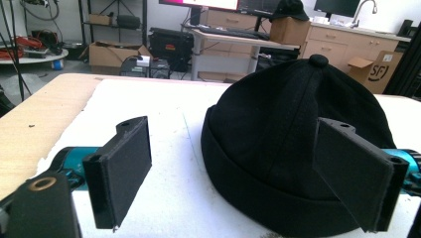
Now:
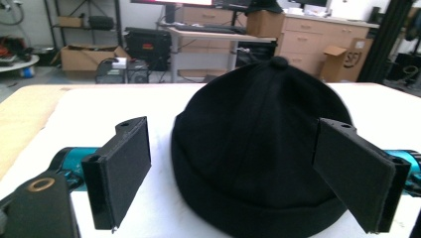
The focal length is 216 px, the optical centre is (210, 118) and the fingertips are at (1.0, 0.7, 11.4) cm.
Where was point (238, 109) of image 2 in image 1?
[276, 102]
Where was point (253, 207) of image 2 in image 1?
[288, 196]
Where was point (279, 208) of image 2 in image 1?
[314, 199]
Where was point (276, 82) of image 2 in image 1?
[315, 79]
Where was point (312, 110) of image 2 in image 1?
[347, 110]
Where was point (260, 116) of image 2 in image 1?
[299, 109]
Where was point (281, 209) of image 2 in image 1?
[316, 200]
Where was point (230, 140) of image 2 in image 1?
[268, 130]
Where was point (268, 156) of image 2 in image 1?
[306, 148]
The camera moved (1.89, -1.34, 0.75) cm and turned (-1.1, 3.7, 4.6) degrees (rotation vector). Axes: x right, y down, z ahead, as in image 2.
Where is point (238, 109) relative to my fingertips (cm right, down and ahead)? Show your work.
In image 1: (276, 102)
Lens distortion: small
Corrected for the turn = (276, 102) rotated by (1.1, -3.7, -4.6) degrees = (260, 94)
Parallax in x = 260 − 238 = 22 px
Pixels from centre = 260 − 210 = 50 px
Depth = (focal length × move right − pixels from centre × move ahead) ÷ parallax = (216 × 1.89 − 50 × 0.75) ÷ 22 = (408.24 − 37.5) ÷ 22 = 370.74 ÷ 22 = 16.9 cm
Right of the camera = (x − centre x) × depth ÷ focal length = (238 − 210) × 16.9 ÷ 216 = 2.2 cm
Down from the camera = (y − centre y) × depth ÷ focal length = (109 − 118) × 16.9 ÷ 216 = -0.7 cm
From the fingertips = (right, down, depth) − fingertips = (2.2, -0.7, 16.9) − (1.0, 0.7, 11.4) = (1.2, -1.4, 5.5) cm
Would the fingertips close on that exact spot? no
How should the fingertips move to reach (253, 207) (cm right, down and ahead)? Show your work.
In image 1: (288, 196)
Lens distortion: small
Corrected for the turn = (288, 196) rotated by (1.1, -3.7, -4.6) degrees = (278, 184)
Parallax in x = 278 − 253 = 25 px
Pixels from centre = 278 − 210 = 68 px
Depth = (focal length × move right − pixels from centre × move ahead) ÷ parallax = (216 × 1.89 − 68 × 0.75) ÷ 25 = (408.24 − 51) ÷ 25 = 357.24 ÷ 25 = 14.3 cm
Right of the camera = (x − centre x) × depth ÷ focal length = (253 − 210) × 14.3 ÷ 216 = 2.8 cm
Down from the camera = (y − centre y) × depth ÷ focal length = (207 − 118) × 14.3 ÷ 216 = 5.9 cm
From the fingertips = (right, down, depth) − fingertips = (2.8, 5.9, 14.3) − (1.0, 0.7, 11.4) = (1.8, 5.2, 2.9) cm
Would the fingertips close on that exact spot? no
